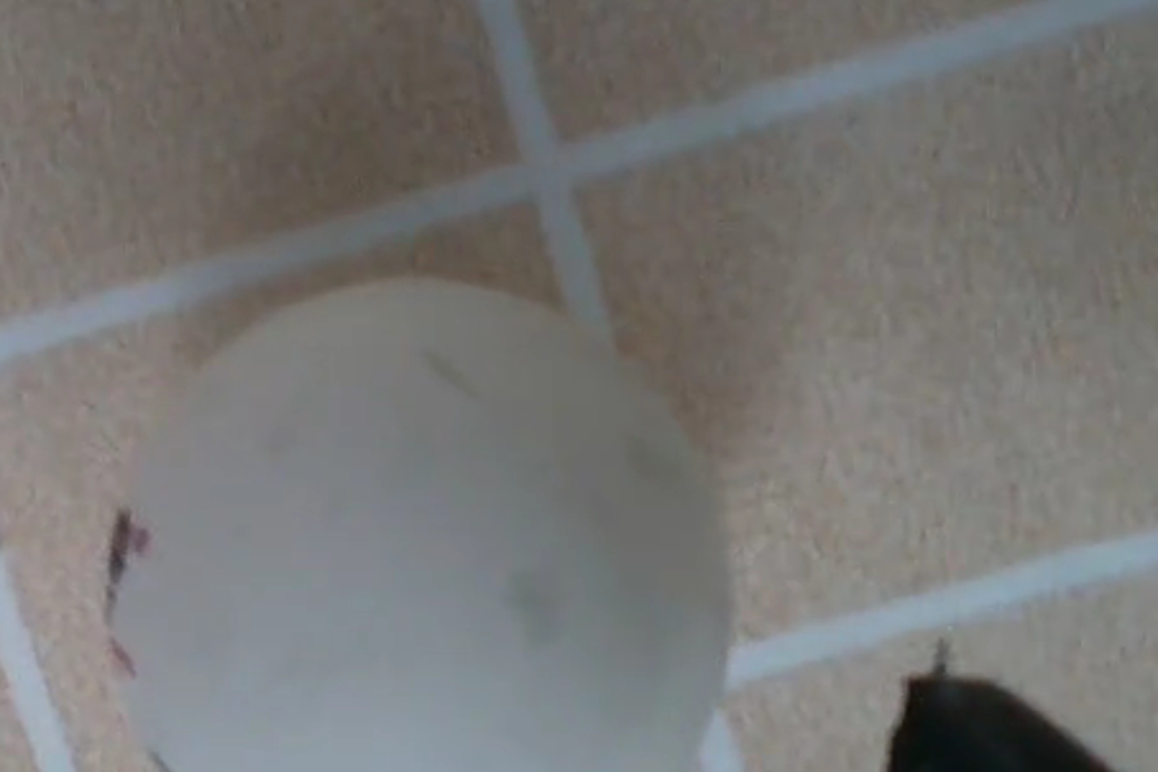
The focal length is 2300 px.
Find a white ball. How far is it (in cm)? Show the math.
Location: (423, 591)
Endpoints: (131, 504), (718, 699)
Apparent size = √((718 − 131)² + (699 − 504)²) = 619 px
Physical size ≈ 3.7 cm
Distance = focal length × physical size ÷ apparent size = 2300 × 3.7 ÷ 619 = 13.7 cm
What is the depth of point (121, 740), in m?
0.171
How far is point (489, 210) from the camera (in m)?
0.162
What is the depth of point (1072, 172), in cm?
16.1
